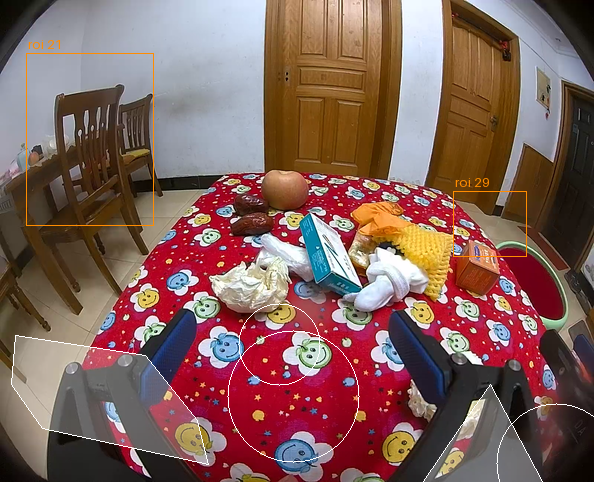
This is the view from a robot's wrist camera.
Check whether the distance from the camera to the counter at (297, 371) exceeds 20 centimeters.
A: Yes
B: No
B
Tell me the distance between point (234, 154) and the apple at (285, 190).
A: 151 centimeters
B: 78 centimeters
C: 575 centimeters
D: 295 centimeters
A
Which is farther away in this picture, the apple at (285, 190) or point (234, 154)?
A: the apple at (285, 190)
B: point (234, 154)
B
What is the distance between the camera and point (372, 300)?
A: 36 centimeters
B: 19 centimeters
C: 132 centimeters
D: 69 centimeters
B
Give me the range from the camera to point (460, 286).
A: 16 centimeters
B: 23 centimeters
B
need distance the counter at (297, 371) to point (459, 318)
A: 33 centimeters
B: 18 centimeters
B
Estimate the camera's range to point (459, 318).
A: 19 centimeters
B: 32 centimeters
A
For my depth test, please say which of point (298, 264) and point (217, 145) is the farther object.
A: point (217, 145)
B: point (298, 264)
A
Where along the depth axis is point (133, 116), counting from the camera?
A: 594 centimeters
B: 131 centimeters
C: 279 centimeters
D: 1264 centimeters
B
